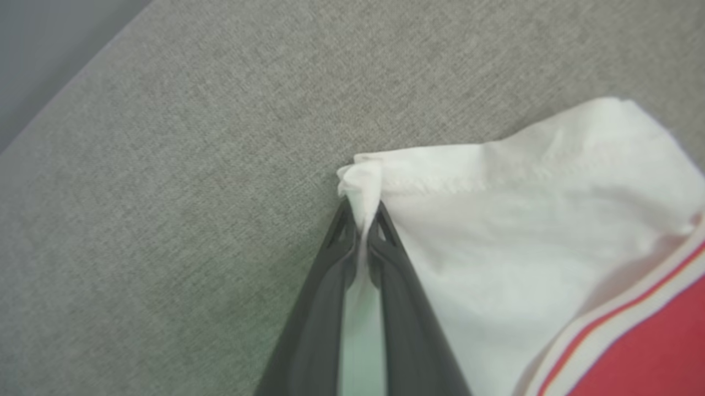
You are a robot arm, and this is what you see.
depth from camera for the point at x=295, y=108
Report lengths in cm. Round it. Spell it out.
Nine centimetres
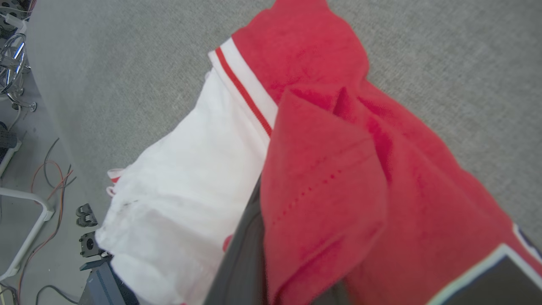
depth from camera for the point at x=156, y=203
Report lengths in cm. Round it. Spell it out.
Twelve centimetres
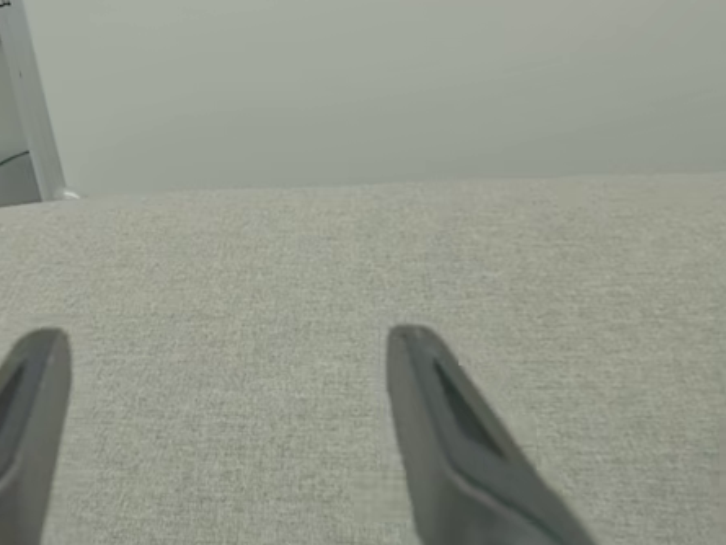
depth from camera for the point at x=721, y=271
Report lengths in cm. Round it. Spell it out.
Thirty-six centimetres
